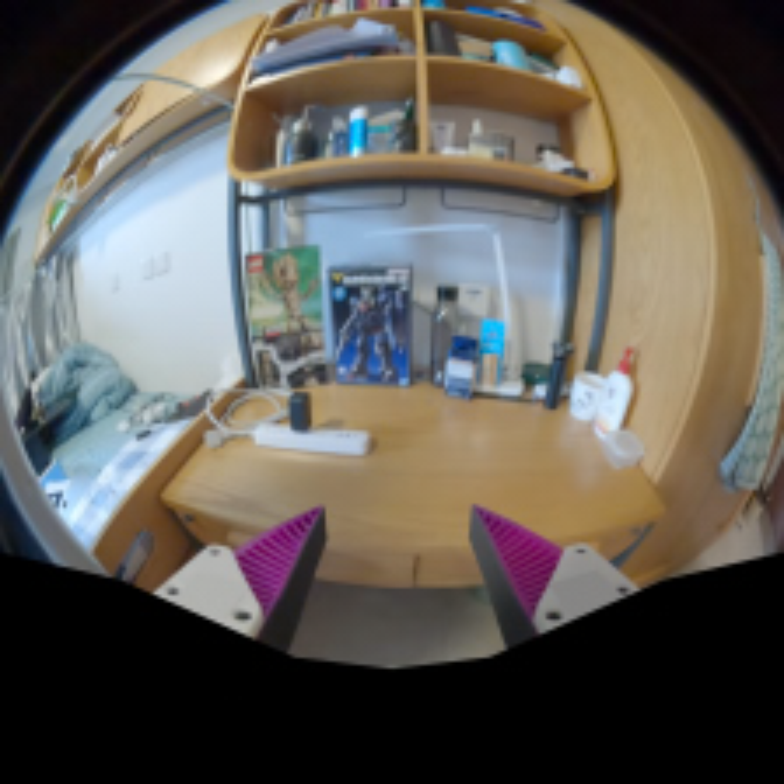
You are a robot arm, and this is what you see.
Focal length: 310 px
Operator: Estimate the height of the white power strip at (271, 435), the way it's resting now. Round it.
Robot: 1 in
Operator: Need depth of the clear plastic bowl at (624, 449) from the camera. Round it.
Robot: 17 in
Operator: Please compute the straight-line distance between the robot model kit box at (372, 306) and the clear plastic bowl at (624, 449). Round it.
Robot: 24 in
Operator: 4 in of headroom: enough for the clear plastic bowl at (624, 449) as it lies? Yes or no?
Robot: yes
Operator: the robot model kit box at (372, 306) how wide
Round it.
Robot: 7 in
